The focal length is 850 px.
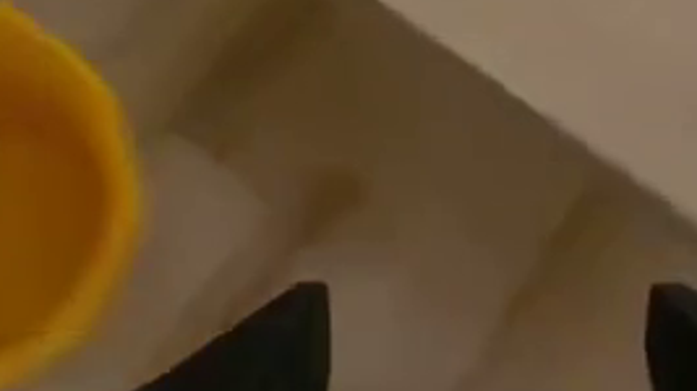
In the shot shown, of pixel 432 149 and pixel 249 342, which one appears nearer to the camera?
pixel 249 342

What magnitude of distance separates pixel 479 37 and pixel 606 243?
0.585 feet

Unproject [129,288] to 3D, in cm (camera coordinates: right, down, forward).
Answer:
(-7.0, 3.0, 28.0)

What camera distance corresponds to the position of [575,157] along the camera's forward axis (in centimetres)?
17.0

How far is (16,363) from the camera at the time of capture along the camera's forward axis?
0.184 metres

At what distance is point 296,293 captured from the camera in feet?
0.344

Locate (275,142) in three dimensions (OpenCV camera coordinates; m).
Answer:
(-0.025, -0.019, 0.297)

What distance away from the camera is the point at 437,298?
301 mm

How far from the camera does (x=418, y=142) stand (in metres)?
0.308

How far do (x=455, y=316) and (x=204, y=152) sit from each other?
0.105m

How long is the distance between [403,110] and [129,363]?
12.7 centimetres

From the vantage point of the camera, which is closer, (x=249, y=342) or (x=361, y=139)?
(x=249, y=342)

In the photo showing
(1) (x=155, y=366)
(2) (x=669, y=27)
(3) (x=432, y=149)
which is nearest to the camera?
(2) (x=669, y=27)

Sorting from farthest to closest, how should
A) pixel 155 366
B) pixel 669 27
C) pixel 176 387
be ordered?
pixel 155 366, pixel 669 27, pixel 176 387

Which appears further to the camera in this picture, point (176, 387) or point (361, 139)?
point (361, 139)

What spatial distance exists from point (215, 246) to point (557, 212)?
0.417ft

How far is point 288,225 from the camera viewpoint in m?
0.294

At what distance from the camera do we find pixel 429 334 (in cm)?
29.9

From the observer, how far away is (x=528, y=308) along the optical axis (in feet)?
1.011

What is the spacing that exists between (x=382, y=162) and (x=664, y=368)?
210 millimetres

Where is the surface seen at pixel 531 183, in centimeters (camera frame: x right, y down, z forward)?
(7.0, -0.4, 31.5)

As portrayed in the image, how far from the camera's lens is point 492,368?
0.302m

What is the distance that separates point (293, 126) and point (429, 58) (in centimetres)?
13.7
